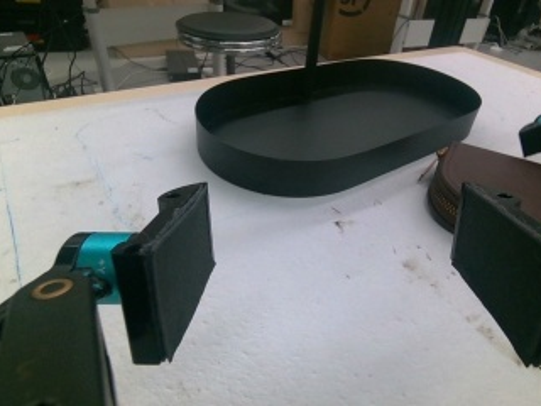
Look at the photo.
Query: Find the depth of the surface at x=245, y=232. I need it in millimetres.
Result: 228 millimeters
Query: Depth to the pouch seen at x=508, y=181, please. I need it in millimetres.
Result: 235 millimeters
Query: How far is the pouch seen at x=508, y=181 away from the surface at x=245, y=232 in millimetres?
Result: 178 millimeters
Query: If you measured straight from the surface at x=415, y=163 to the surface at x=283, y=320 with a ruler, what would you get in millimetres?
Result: 195 millimeters
